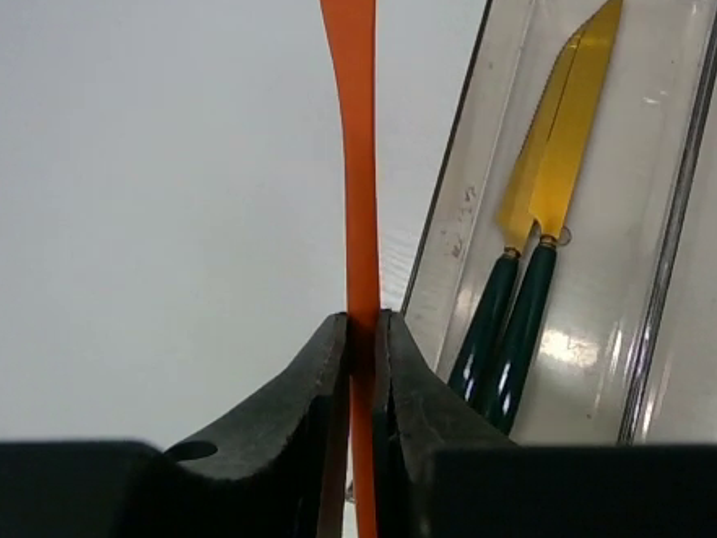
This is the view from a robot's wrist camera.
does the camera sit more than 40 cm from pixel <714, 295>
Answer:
Nope.
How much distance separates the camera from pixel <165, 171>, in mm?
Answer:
About 340 mm.
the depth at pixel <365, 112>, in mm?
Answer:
About 127 mm.
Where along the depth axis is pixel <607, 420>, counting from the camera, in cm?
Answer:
About 24.2 cm.
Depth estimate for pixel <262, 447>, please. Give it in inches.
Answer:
About 3.0 in.
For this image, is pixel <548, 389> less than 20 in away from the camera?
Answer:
Yep.
